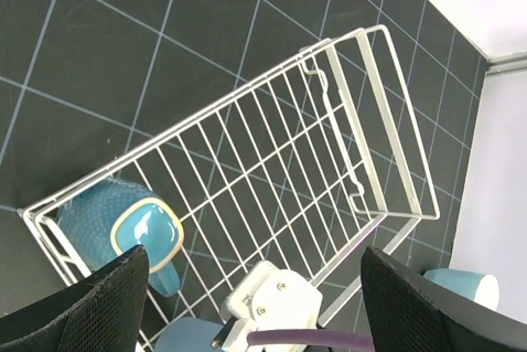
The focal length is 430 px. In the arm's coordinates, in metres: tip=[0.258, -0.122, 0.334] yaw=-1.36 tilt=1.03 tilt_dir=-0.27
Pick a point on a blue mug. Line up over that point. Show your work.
Blue mug: pixel (124, 233)
Going straight down, the gripper lands at: (83, 229)
Error right in the image ≈ 0.018 m
Error up in the image ≈ -0.002 m
Image right, in the arm's axes = (cos(yaw), sin(yaw)) = (cos(-1.36), sin(-1.36)) = (0.209, -0.978)
Image up, in the arm's axes = (-sin(yaw), cos(yaw)) = (0.978, 0.209)
Move = error right * image right + error up * image up = 0.018 * (0.209, -0.978) + (-0.002) * (0.978, 0.209) = (0.002, -0.018) m
New position = tip + move = (0.258, -0.122) + (0.002, -0.018) = (0.260, -0.140) m
Distance to move = sqrt(0.002^2 + (-0.018)^2) = 0.018 m
Lined up already (within 0.02 m)? 0.018 < 0.02, so yes
